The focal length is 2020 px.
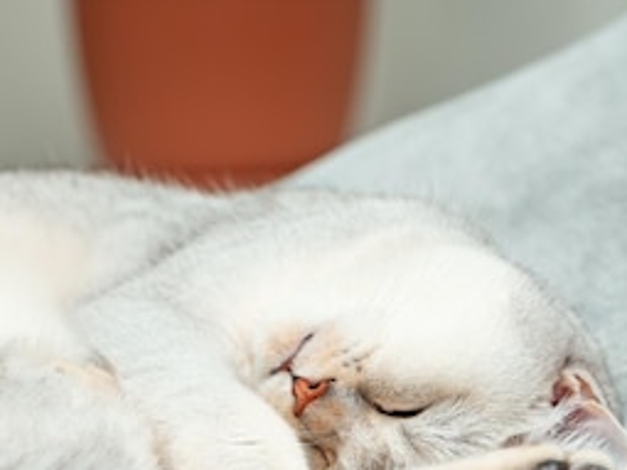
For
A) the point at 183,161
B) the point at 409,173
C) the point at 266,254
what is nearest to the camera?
the point at 266,254

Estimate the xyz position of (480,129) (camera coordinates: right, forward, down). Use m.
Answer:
(0.16, 2.00, -0.10)

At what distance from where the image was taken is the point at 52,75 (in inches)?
180

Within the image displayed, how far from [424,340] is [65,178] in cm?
48

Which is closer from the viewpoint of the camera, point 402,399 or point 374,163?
point 402,399

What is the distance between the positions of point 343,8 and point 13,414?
9.07 ft

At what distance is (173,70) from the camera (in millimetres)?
3853

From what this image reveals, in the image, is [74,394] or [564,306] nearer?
[74,394]

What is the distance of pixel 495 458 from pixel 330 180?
769mm

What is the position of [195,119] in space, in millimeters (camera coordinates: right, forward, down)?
(-226, 3876, -222)

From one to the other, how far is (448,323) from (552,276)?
0.33 meters

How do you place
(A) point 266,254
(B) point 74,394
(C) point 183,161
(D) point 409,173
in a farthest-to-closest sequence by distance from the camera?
1. (C) point 183,161
2. (D) point 409,173
3. (A) point 266,254
4. (B) point 74,394

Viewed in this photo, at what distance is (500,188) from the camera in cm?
191

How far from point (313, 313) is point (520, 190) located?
45cm

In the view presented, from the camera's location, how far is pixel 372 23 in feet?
15.1

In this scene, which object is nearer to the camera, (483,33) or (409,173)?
(409,173)

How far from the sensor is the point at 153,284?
1564 millimetres

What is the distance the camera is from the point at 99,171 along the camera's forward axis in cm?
192

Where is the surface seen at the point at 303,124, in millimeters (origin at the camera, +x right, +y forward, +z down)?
(-19, 3911, -213)

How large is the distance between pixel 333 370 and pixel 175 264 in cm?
19

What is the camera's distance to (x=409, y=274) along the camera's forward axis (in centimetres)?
152

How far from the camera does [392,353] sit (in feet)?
4.83

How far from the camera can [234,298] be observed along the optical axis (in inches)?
60.0
